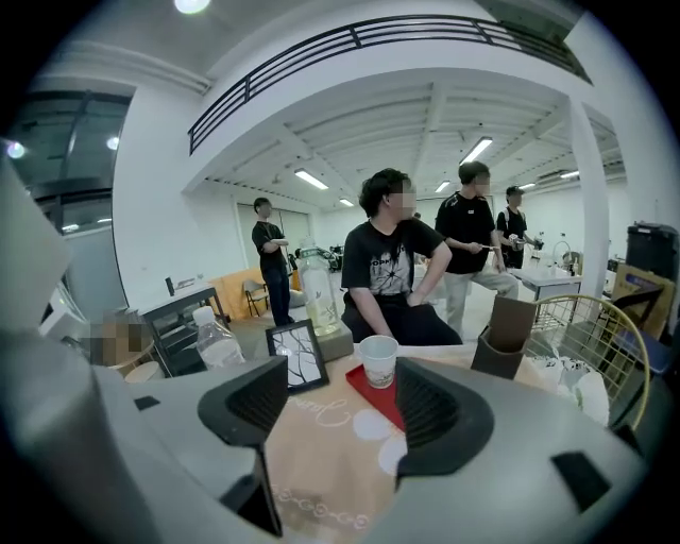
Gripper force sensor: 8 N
The spot at (292, 205) — depth? Measure in m. Answer: 4.14 metres
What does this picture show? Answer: A wide-angle view past a gripper's two jaws shows a table with a paper cup, bottles and a framed picture, with several people in dark shirts in a white room behind it.
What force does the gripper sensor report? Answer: 8 N
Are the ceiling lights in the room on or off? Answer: On
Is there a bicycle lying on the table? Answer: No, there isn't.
